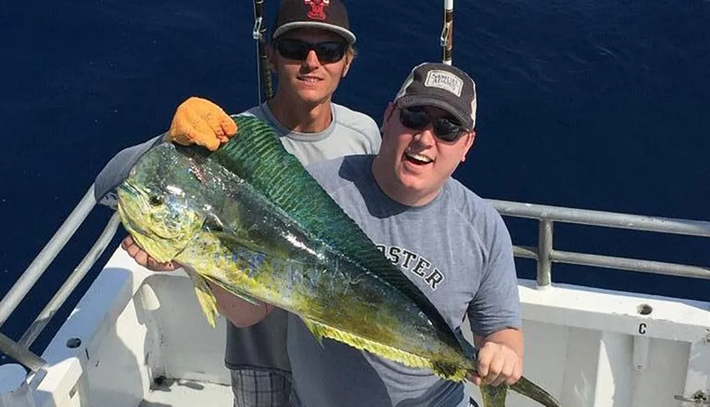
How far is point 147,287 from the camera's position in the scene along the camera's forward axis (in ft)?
14.9

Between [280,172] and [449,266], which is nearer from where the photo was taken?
[280,172]

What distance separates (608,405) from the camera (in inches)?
173

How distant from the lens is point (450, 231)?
2.78 meters

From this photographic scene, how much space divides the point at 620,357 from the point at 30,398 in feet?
8.80

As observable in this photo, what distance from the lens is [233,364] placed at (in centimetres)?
349

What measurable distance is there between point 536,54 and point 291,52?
851cm

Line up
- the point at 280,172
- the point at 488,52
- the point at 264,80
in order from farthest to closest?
the point at 488,52
the point at 264,80
the point at 280,172

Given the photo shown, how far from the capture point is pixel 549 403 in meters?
2.71

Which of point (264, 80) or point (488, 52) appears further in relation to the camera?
point (488, 52)

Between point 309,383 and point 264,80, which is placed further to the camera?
point 264,80

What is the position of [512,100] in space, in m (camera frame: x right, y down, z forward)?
(1.85, -1.20, 10.31)

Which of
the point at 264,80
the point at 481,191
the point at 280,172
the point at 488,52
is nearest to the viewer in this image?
the point at 280,172

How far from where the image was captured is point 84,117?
386 inches

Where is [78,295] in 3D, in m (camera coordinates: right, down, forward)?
(-2.47, 0.82, 7.87)

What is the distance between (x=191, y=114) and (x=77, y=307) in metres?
2.25

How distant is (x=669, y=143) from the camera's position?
955cm

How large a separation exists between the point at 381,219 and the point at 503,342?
558mm

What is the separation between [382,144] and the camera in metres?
2.74

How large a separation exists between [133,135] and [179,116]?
25.4 ft

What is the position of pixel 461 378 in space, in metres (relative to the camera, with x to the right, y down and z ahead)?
(0.32, 0.53, 2.67)

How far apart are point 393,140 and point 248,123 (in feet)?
1.77

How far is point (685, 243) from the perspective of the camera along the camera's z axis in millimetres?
8328
